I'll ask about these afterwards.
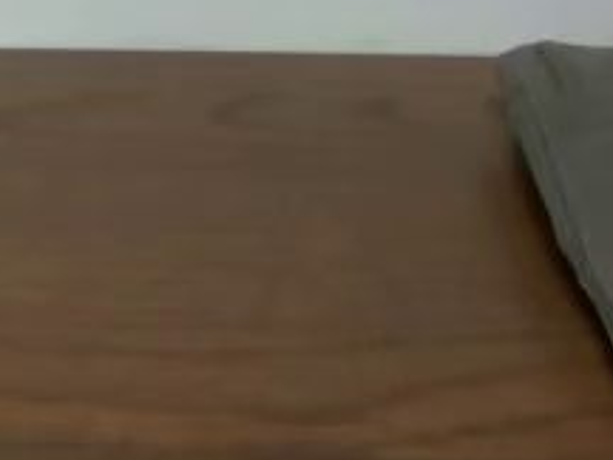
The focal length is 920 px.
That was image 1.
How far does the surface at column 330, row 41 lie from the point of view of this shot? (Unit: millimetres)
I'd say 600 millimetres.
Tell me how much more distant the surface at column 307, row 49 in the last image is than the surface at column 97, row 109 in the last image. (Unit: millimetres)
Roughly 79 millimetres.
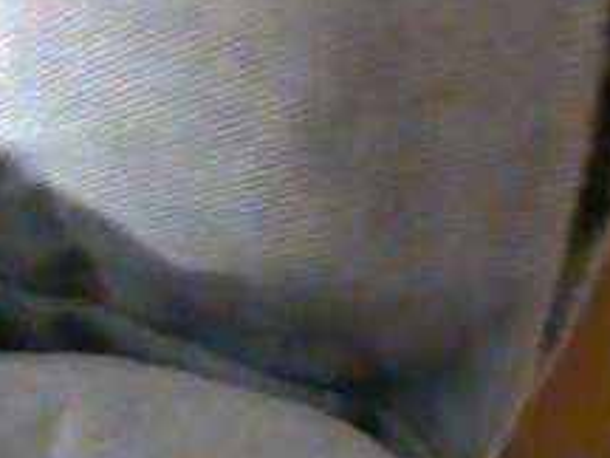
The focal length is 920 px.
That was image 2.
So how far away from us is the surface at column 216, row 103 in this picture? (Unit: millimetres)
Estimated at 82 millimetres.
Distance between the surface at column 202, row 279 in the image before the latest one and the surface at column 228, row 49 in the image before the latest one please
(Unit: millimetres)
Best guess: 240 millimetres.
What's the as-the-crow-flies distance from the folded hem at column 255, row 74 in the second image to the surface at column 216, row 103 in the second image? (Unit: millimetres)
Somewhere around 5 millimetres.
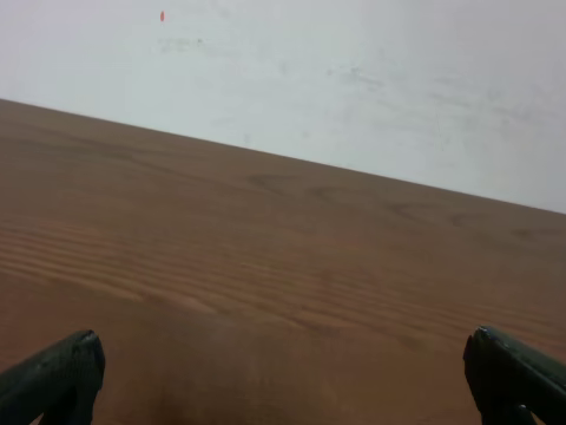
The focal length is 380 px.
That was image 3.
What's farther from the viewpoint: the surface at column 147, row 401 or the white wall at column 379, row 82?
Probably the white wall at column 379, row 82.
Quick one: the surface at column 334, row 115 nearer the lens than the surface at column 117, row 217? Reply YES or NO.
NO
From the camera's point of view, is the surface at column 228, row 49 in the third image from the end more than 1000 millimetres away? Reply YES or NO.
NO
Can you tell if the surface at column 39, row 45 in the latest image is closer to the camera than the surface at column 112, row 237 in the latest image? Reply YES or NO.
NO
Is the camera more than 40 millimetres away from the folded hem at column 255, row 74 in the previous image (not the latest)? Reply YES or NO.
YES
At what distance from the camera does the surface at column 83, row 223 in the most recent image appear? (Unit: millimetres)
Close to 382 millimetres.
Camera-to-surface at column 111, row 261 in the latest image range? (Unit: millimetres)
The camera is 345 millimetres from the surface at column 111, row 261 in the latest image.
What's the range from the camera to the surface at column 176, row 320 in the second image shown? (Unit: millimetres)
91 millimetres or so.
